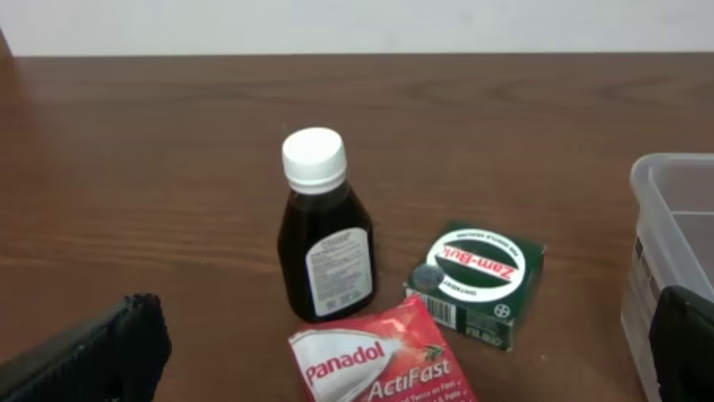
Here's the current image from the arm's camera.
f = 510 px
Sliding a ruler held flat across the picture from its bottom edge upward, which of the bottle at (327,235) or the white cap at (314,147) does the ruler reach first?
Answer: the bottle
Which would be less likely to stick out past the edges of a small coaster if placed on it, the white cap at (314,147) or the green Zam-Buk box at (475,278)?
Answer: the white cap
Say the green Zam-Buk box at (475,278) is blown rightward. Does it drift toward the edge or the middle of the image?
Answer: the edge
To crop the packet at (380,369) out of the photo while keeping the bottle at (327,235), which edge should you trim from: bottom or top?
Answer: bottom
Does the right half of the photo contain less or more of the green Zam-Buk box at (475,278) than the left half?
Answer: more
